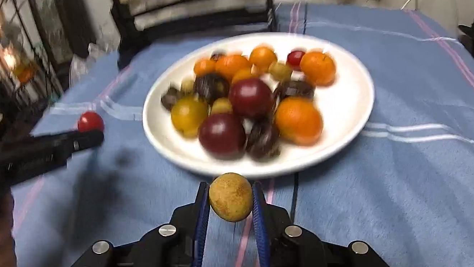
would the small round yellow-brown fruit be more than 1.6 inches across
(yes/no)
no
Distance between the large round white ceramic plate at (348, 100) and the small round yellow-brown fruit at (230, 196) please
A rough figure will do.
7 inches
